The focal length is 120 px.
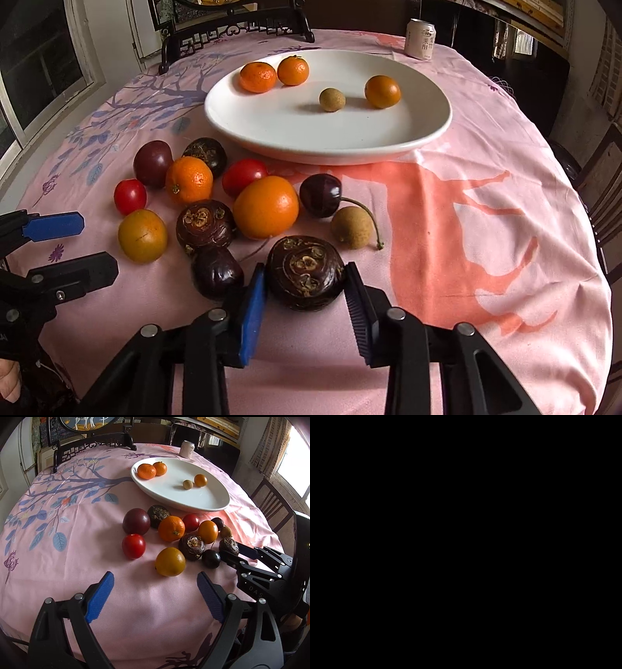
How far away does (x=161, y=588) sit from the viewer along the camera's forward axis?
0.140 metres

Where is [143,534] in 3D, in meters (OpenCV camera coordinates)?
(-0.016, -0.008, 0.167)

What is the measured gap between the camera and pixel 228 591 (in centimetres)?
14.4

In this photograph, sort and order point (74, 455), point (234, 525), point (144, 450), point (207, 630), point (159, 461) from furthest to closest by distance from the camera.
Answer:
point (144, 450) → point (74, 455) → point (159, 461) → point (234, 525) → point (207, 630)

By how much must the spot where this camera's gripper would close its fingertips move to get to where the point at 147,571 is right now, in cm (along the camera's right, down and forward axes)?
(-0.9, 0.5, 2.0)

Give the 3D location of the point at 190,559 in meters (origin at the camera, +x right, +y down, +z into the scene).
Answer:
(0.051, 0.028, 0.166)

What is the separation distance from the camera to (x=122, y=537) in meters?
0.172

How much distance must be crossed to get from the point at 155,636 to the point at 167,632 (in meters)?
0.015

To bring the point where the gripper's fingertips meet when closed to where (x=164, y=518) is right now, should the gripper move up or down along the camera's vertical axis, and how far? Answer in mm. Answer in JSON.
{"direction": "up", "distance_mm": 69}

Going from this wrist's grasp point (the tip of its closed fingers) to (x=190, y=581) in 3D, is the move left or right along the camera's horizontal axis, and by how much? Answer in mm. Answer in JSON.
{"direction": "right", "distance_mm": 49}

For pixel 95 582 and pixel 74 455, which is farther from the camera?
pixel 74 455

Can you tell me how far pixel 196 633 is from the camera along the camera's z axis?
107 millimetres

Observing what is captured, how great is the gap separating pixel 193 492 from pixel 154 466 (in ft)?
0.393

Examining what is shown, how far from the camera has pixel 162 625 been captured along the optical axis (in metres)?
0.111

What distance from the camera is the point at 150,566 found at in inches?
6.08

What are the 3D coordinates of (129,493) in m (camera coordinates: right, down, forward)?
(-0.054, -0.096, 0.232)

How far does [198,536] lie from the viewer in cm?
17.4

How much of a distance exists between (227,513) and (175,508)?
145 millimetres

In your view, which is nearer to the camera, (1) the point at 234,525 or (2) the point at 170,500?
(2) the point at 170,500

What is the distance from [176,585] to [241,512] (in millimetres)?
297

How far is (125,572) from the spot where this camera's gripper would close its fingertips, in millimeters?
41

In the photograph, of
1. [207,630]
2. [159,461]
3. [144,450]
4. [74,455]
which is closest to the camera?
[207,630]

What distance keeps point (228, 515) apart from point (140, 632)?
298mm

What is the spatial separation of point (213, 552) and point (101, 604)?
0.152 m

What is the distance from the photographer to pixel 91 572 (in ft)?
0.446

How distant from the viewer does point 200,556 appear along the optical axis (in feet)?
0.538

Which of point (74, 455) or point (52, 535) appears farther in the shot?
point (74, 455)
